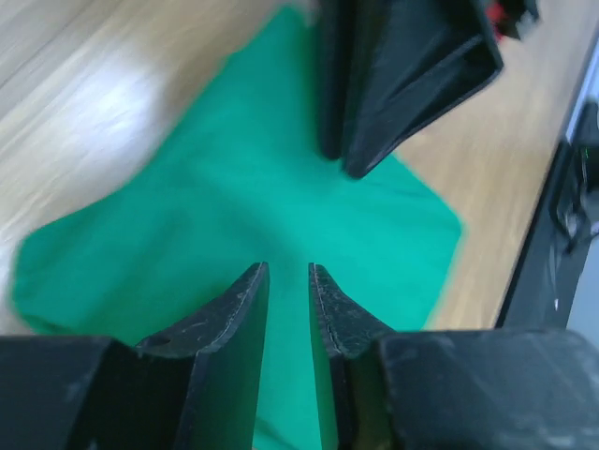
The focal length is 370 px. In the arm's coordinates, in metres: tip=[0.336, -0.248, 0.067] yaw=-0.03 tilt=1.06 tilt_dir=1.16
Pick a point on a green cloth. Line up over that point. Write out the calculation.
Green cloth: pixel (238, 191)
Spot straight below the gripper: (236, 265)
Gap right in the image ≈ -0.001 m
Gap up in the image ≈ 0.039 m
Image right, in the arm's axes = (cos(yaw), sin(yaw)) = (cos(-0.03), sin(-0.03)) = (1.000, -0.030)
Image up, in the arm's axes = (-sin(yaw), cos(yaw)) = (0.030, 1.000)
Move = gap right · image right + gap up · image up = -0.001 · (1.000, -0.030) + 0.039 · (0.030, 1.000) = (0.000, 0.039) m
Target = tip + move = (0.336, -0.248) + (0.000, 0.039) = (0.336, -0.209) m
Distance to move = √(0.000² + 0.039²) = 0.039 m
Lined up before the move (within 0.02 m)? 0.039 ≥ 0.02, so no
